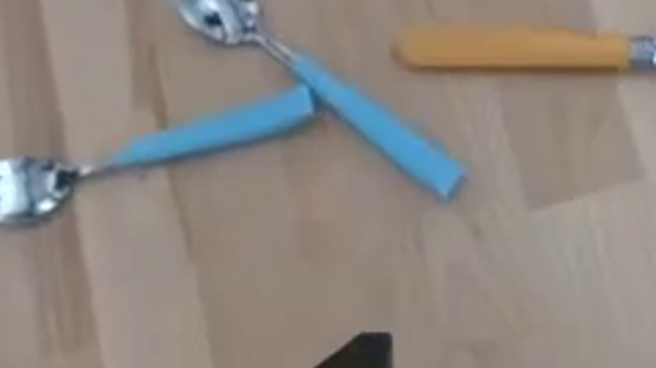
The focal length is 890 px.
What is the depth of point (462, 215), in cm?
35.5
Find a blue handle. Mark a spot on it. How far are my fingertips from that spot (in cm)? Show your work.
Where the fingertips would meet: at (529, 363), depth ≈ 10.9 cm
Blue handle: at (418, 155), depth ≈ 35.4 cm
Forward = object depth - fingertip depth = 35.4 - 10.9 = 24.5 cm
Right of the fingertips ≈ -2.0 cm
Down from the fingertips ≈ -4.2 cm
Total distance = √(forward² + right² + down²) = √(24.5² + (-2.0)² + (-4.2)²) = 24.9 cm
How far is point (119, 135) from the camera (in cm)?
38.4
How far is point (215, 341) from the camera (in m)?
0.360
